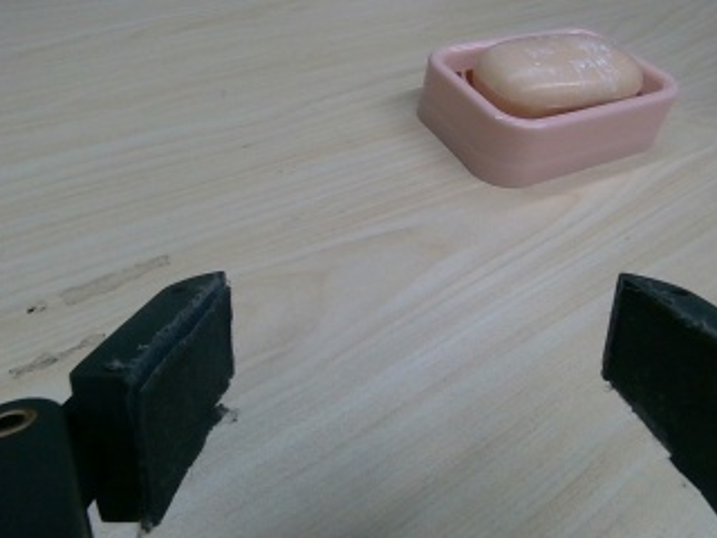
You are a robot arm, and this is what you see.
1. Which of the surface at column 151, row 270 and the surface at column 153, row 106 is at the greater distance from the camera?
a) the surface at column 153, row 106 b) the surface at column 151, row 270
a) the surface at column 153, row 106
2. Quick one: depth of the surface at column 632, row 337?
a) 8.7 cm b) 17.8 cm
a) 8.7 cm
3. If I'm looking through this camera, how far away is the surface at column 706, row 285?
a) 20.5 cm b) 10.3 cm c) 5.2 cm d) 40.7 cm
a) 20.5 cm
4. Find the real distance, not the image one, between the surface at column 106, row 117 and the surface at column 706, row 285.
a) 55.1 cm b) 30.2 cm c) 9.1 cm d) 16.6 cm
b) 30.2 cm
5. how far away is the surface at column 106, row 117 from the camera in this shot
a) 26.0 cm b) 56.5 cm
a) 26.0 cm
